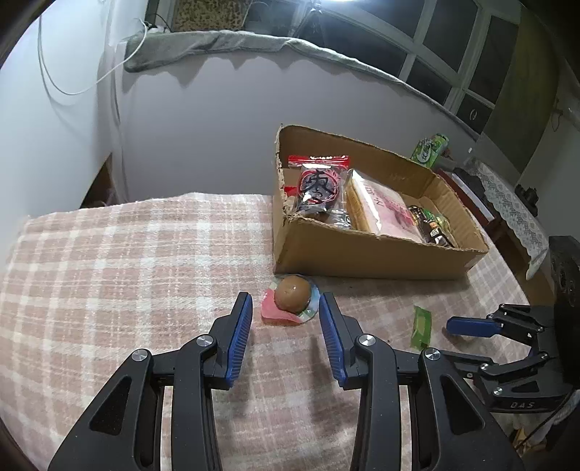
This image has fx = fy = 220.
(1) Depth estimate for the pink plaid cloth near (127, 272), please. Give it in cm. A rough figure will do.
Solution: 15 cm
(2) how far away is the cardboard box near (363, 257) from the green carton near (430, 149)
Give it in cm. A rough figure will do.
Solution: 85 cm
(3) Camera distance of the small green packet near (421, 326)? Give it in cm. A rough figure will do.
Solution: 17 cm
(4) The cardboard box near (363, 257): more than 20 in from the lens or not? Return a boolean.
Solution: False
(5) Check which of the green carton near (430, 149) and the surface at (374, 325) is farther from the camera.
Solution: The green carton near (430, 149)
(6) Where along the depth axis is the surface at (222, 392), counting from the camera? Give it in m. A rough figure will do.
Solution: 0.11 m
